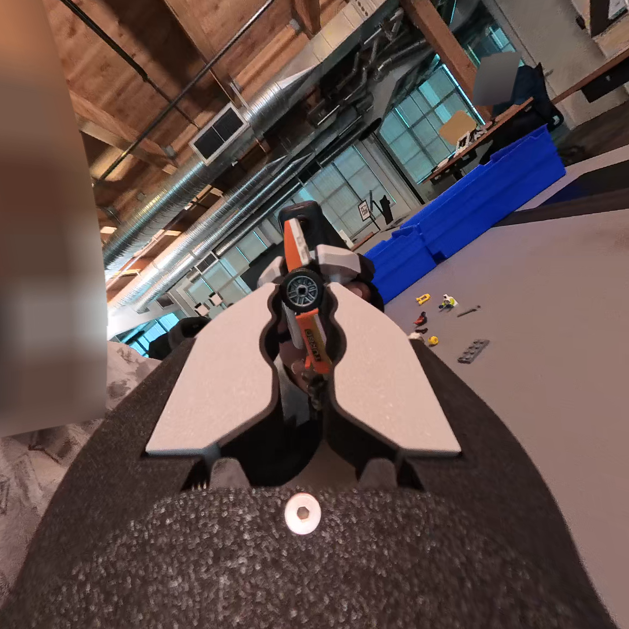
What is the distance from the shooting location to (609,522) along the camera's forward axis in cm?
13.9

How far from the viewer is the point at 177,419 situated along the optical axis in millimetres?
69

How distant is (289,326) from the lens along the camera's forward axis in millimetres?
203

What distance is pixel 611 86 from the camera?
154.3 cm

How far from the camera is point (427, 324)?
432 mm

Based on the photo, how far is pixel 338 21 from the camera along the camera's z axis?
3204 mm

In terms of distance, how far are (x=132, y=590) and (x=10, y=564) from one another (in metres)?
0.27

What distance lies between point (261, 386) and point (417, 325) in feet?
1.33

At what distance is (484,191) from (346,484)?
23.50 inches

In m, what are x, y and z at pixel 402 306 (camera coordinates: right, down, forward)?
(0.169, -0.016, 0.583)

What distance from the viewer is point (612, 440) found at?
16.4 cm

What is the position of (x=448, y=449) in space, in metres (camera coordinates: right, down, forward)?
(0.028, 0.029, 0.065)

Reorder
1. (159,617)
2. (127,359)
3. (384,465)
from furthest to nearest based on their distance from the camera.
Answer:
(127,359) → (384,465) → (159,617)

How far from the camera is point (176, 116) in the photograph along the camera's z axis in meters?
3.56

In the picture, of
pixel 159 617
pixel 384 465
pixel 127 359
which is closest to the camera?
pixel 159 617

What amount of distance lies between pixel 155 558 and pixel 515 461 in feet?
0.22

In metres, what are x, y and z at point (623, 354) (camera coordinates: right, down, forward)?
(0.199, 0.026, 0.200)

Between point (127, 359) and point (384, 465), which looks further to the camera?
point (127, 359)

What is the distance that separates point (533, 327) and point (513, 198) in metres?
0.45

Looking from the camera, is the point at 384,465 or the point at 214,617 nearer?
the point at 214,617

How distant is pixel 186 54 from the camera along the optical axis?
295.0 cm
